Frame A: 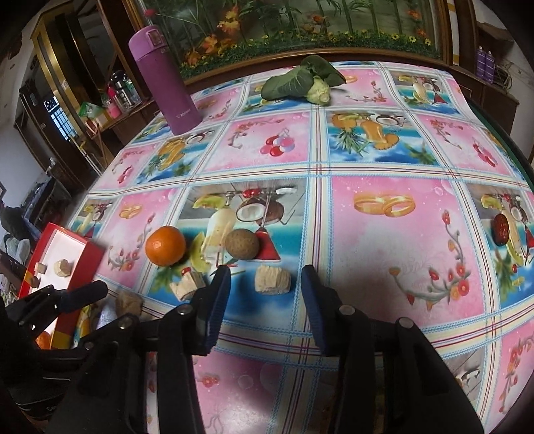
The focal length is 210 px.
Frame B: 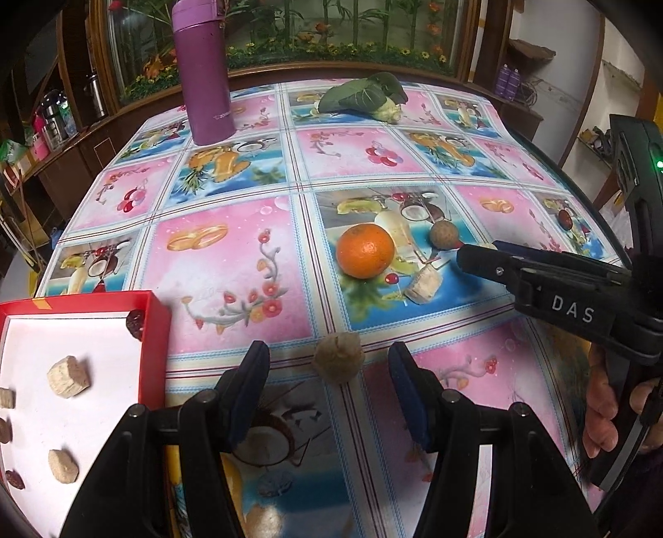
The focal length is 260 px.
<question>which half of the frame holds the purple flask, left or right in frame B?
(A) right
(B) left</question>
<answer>B</answer>
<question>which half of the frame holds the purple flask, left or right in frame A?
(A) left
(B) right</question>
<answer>A</answer>
